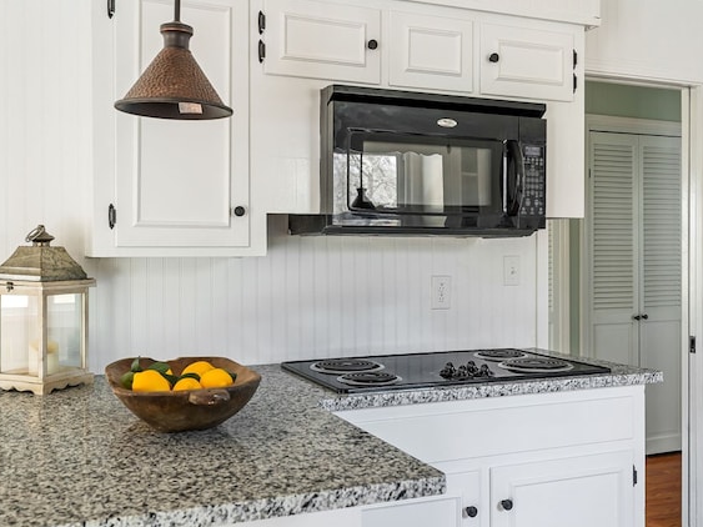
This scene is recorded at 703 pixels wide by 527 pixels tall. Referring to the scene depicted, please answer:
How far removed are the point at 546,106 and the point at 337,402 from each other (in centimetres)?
136

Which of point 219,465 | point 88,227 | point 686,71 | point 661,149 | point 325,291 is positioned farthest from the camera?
point 661,149

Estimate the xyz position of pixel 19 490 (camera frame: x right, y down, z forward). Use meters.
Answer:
(-0.55, 0.37, 1.22)

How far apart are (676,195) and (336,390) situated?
3579mm

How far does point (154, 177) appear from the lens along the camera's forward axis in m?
2.17

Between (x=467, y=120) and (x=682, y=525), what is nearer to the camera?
(x=467, y=120)

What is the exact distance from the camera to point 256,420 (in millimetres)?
1713

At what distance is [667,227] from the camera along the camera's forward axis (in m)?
4.78

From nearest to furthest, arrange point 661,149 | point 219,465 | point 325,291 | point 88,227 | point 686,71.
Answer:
1. point 219,465
2. point 88,227
3. point 325,291
4. point 686,71
5. point 661,149

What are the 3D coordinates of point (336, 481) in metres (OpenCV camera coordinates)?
(-0.03, 0.37, 1.26)

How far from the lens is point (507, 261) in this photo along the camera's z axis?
2973mm

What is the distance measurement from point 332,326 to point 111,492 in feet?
5.02

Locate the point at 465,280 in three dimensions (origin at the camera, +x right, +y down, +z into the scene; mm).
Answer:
(444, 66, 2896)

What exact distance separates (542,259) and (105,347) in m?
1.73

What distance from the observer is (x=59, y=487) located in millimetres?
1231

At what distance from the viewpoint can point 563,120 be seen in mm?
2722

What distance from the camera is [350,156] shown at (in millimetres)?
2287

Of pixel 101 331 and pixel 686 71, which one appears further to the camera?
pixel 686 71

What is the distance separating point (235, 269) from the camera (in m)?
2.55

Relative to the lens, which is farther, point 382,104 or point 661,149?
point 661,149

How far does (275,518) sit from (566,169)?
189cm

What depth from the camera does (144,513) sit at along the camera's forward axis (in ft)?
3.66

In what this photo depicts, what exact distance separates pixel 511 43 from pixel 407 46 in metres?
0.42
